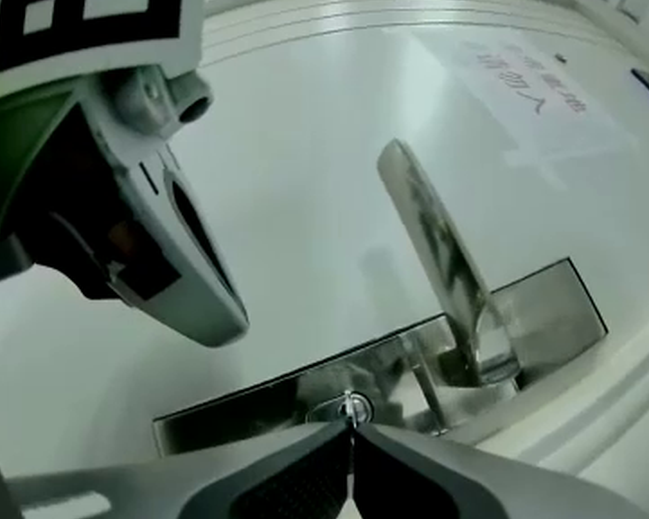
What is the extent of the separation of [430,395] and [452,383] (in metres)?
0.01

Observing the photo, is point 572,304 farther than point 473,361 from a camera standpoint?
Yes

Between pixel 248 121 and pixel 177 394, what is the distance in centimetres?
26.1

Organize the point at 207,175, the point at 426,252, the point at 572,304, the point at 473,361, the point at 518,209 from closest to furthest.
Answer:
1. the point at 473,361
2. the point at 426,252
3. the point at 572,304
4. the point at 518,209
5. the point at 207,175

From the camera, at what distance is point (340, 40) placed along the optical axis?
349 mm

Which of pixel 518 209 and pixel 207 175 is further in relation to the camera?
pixel 207 175

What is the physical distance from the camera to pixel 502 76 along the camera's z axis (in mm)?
282

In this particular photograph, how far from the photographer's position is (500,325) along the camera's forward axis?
9.6 cm

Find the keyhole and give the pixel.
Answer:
(353, 413)

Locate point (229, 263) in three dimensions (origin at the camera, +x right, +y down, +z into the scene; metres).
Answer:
(-0.071, 0.002, 0.202)

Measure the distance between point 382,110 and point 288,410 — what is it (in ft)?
0.92

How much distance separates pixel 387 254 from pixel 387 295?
31 mm

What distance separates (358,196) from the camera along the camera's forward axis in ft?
0.70

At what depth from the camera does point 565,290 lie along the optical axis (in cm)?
15.5

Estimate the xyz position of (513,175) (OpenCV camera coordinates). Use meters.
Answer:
(0.168, -0.082, 0.209)

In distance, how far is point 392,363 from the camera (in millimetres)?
145

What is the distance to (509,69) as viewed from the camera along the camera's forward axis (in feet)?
0.95

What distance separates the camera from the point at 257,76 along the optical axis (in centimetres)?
32.1
